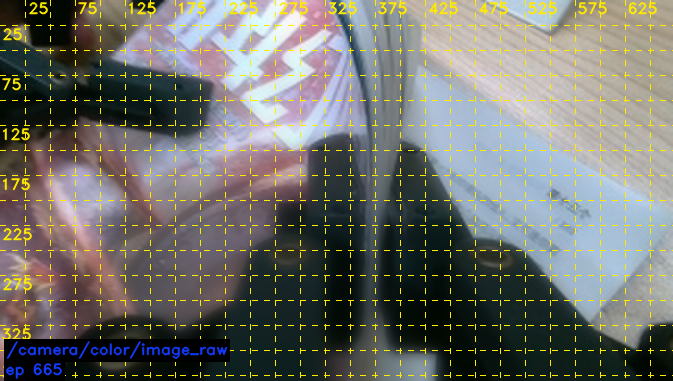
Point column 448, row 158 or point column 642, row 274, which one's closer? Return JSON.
{"estimate": "point column 642, row 274"}

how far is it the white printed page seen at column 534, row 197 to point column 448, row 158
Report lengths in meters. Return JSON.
{"estimate_m": 0.029}

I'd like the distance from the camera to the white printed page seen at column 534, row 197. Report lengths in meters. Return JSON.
{"estimate_m": 0.154}

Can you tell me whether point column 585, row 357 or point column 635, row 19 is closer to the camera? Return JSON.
{"estimate": "point column 585, row 357"}

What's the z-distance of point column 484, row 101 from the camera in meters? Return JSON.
{"estimate_m": 0.169}

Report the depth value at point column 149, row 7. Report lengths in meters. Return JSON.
{"estimate_m": 0.220}

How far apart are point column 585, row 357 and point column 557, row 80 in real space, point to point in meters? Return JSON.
{"estimate_m": 0.133}

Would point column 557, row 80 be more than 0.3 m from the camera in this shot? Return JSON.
{"estimate": false}

